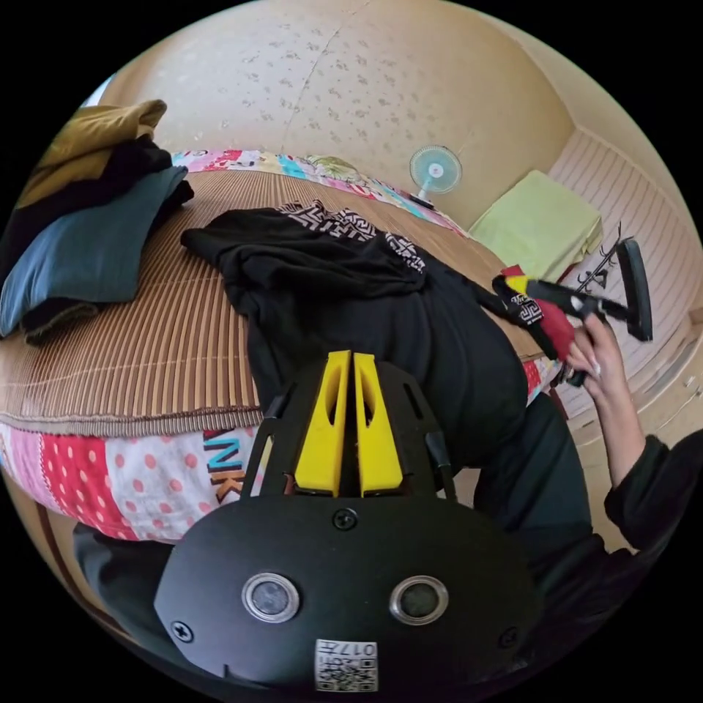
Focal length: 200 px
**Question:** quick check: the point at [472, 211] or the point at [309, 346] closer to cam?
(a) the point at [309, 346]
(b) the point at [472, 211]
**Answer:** (a)

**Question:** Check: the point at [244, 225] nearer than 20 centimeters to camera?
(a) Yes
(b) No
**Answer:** (b)

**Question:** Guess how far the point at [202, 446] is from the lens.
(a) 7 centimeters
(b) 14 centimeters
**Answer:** (b)

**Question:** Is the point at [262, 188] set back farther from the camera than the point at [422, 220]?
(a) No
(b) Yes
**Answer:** (a)

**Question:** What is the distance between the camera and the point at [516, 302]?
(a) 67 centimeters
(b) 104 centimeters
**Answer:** (a)

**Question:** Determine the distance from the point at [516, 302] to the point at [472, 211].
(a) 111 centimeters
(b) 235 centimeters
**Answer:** (b)

